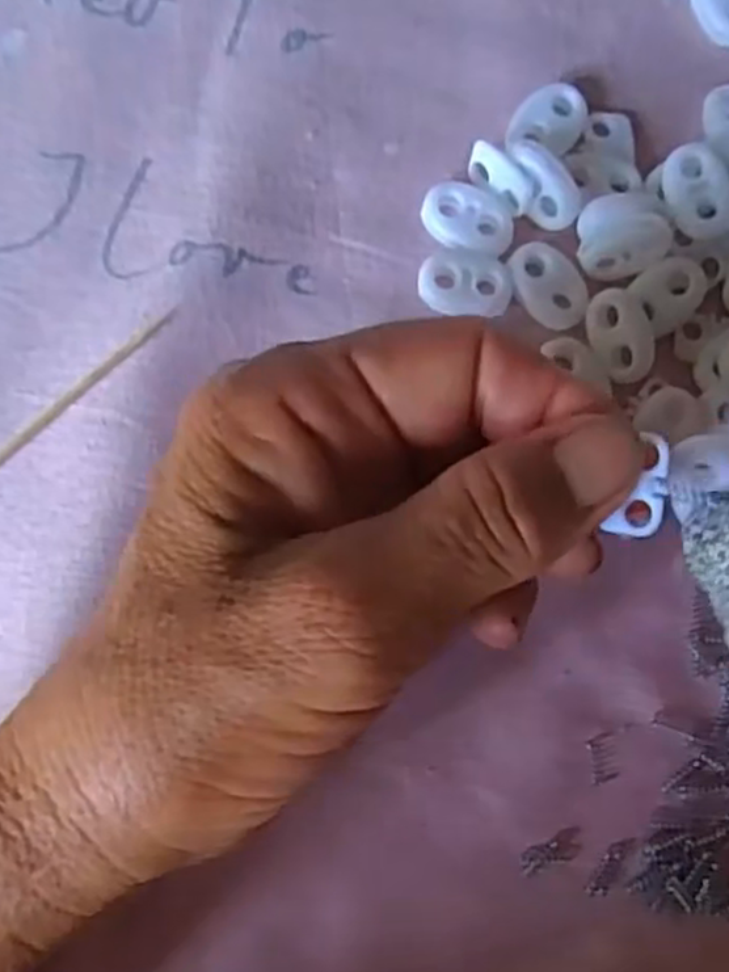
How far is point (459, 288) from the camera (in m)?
0.231
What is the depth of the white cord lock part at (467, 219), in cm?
23.4
